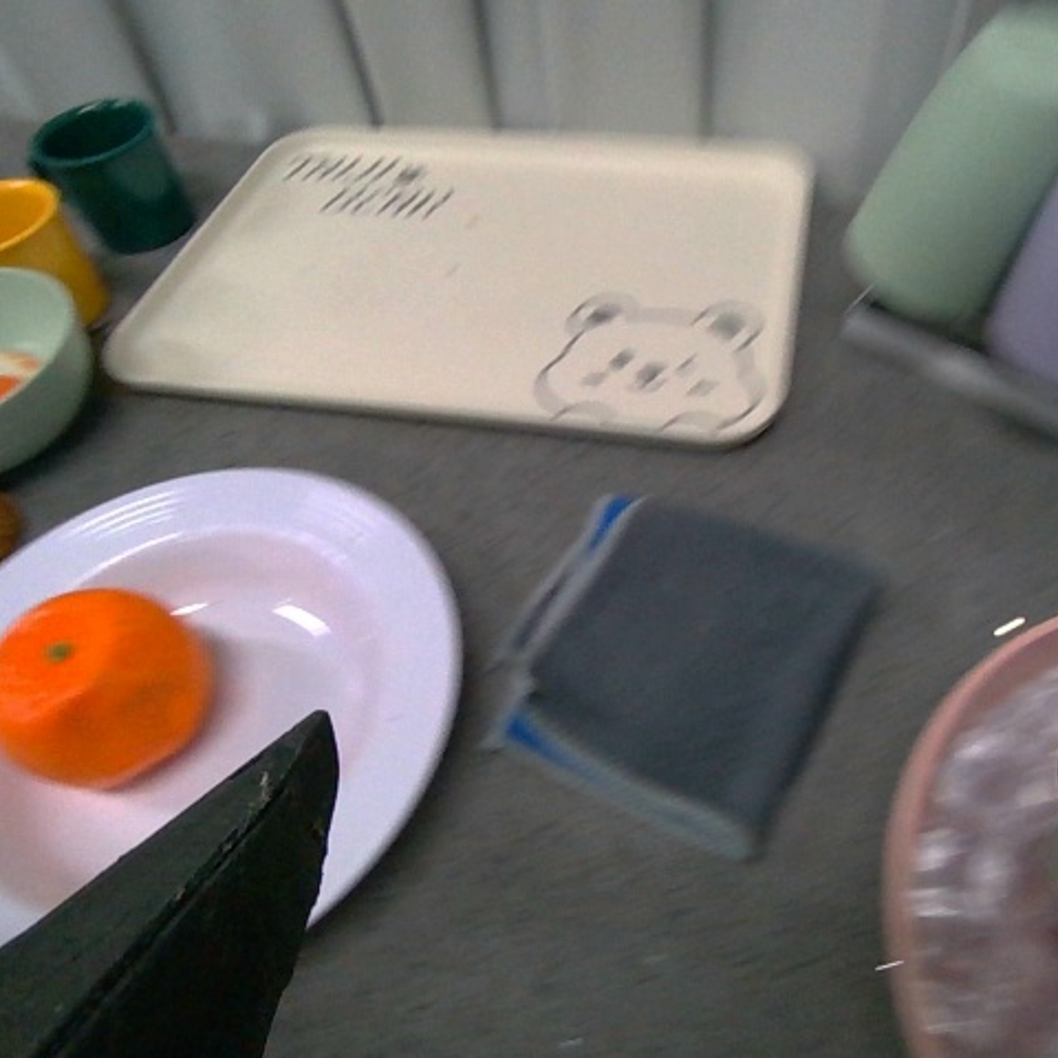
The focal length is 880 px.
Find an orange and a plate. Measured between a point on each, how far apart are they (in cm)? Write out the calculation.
Orange: pixel (93, 688), depth ≈ 29.7 cm
Plate: pixel (318, 600), depth ≈ 37.5 cm
Gap in the image plane ≈ 5.7 cm
Depth gap = 37.5 − 29.7 = 7.8 cm
Straight-line distance = √(gap in the image plane² + depth gap²) = √(5.7² + 7.8²) = 9.7 cm
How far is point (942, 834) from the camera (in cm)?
24.2
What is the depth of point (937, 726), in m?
0.228
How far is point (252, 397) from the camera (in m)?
0.467
